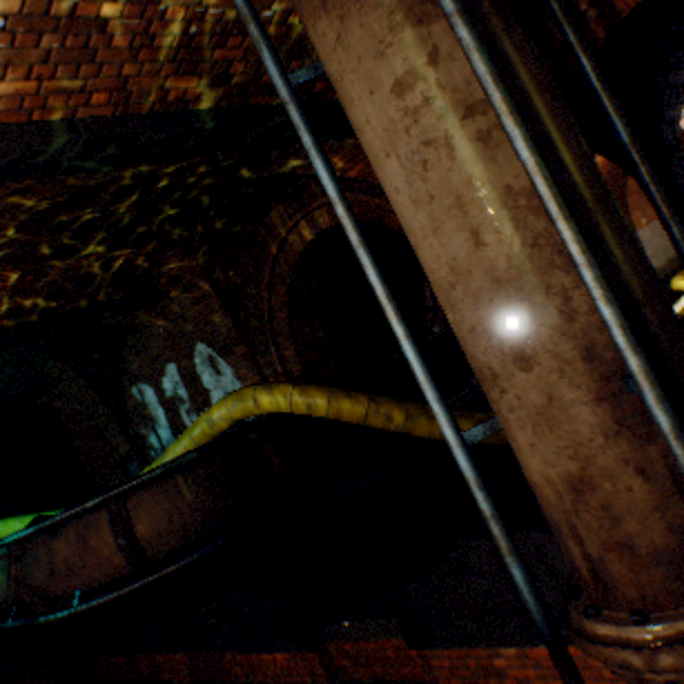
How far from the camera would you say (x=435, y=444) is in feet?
42.5

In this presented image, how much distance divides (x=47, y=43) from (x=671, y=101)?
10.4m

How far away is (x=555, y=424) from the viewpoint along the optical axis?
341 cm

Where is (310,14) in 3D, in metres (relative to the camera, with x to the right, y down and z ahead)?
(-0.17, -1.74, 3.69)

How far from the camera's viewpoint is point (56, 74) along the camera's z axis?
4.24 metres

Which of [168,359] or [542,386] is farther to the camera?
[168,359]

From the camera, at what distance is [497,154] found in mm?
3321

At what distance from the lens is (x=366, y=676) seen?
858cm

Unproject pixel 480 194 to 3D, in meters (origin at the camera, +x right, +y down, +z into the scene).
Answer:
(0.64, -0.70, 3.35)

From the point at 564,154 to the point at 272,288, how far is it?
774cm

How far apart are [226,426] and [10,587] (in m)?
3.40

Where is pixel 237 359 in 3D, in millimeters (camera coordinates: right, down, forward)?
(-1706, 263, 11443)

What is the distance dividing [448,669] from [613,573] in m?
4.45

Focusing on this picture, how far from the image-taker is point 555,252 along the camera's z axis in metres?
3.30

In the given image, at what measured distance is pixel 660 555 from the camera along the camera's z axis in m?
3.30

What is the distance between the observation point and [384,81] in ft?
11.4

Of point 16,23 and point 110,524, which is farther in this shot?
point 110,524

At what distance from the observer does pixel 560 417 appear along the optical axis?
133 inches

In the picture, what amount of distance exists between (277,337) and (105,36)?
712 centimetres

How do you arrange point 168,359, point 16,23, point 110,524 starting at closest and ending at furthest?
point 16,23 < point 110,524 < point 168,359

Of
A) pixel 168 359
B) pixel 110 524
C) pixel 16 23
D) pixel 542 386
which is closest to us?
pixel 542 386

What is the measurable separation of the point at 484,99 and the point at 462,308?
1.01m

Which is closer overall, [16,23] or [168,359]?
[16,23]
